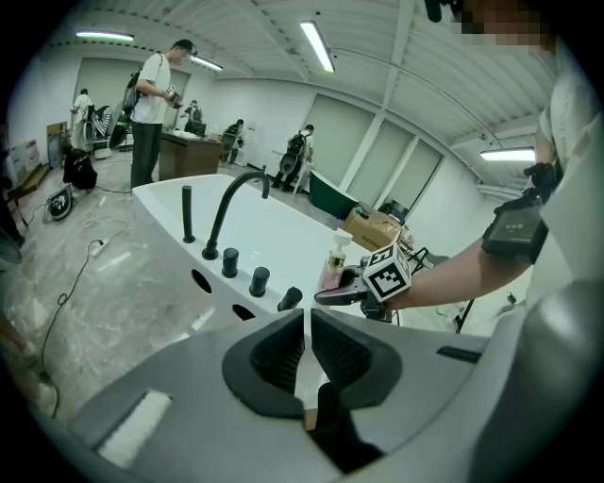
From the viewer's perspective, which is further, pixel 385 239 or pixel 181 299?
pixel 385 239

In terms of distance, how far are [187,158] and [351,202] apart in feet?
9.616

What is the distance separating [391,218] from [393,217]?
5.99 inches

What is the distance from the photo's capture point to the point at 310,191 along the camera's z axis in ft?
10.452

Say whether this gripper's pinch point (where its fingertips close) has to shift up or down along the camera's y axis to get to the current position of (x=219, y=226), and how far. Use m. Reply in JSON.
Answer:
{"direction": "up", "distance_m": 0.088}

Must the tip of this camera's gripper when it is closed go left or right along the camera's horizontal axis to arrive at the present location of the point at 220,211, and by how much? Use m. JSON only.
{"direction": "left", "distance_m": 0.238}

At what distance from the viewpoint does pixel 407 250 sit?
8.364 ft

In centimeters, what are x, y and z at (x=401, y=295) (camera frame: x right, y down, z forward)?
(19.0, 11.2, 23.7)

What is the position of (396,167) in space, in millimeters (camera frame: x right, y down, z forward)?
(2272, -1754, 2925)

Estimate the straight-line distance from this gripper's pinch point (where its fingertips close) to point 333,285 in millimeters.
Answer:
201

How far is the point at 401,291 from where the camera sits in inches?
9.21

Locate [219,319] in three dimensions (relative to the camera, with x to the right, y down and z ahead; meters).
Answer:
(-0.384, 0.367, 0.542)

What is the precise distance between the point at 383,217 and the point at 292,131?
10.304 ft

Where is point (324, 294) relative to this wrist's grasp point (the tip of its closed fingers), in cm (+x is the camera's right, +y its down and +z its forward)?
(3.4, 6.4, 17.5)

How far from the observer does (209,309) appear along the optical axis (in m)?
0.534

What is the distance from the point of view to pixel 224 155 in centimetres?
315.8

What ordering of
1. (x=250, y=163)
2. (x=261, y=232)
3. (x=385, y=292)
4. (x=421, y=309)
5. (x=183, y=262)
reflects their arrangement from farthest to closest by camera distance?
(x=250, y=163) > (x=421, y=309) > (x=261, y=232) > (x=183, y=262) > (x=385, y=292)

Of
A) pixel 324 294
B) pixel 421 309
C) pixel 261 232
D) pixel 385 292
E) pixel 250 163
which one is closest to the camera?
pixel 385 292

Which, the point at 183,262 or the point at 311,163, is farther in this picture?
the point at 311,163

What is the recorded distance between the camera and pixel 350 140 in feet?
10.008

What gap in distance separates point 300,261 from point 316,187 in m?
2.792

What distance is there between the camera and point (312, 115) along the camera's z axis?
302.0cm

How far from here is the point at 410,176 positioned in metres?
2.892

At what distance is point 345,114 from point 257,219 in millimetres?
3862

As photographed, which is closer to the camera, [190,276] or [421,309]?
[190,276]

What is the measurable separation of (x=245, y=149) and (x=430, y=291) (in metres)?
4.954

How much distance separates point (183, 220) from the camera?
37.4cm
